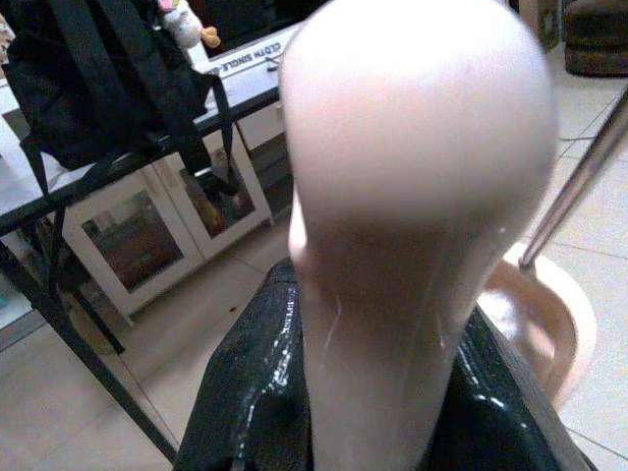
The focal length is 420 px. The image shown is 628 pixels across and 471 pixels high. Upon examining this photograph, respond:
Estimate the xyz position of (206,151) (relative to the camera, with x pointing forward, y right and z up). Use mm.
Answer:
(688, -179, 140)

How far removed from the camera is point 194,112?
74.8cm

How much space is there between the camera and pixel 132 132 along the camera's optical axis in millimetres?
652

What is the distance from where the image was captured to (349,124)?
5.1cm

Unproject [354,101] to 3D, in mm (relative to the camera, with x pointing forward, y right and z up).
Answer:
(50, 5, 16)

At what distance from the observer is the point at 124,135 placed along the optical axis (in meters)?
0.651

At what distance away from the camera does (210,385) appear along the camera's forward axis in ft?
0.201

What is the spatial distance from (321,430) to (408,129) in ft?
0.147

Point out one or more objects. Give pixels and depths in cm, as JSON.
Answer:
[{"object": "pale broom handle", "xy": [415, 192], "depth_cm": 5.1}]

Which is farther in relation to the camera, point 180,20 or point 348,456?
point 180,20

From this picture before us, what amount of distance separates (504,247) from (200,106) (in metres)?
0.769

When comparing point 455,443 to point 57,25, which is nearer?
point 455,443

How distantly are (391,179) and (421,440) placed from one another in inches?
1.51

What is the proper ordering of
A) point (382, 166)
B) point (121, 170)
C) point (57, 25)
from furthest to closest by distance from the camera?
point (121, 170), point (57, 25), point (382, 166)

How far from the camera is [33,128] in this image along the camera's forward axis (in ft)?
2.128

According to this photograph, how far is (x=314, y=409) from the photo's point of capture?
0.061 meters

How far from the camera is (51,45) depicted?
58.6cm

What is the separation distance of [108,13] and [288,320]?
656 mm
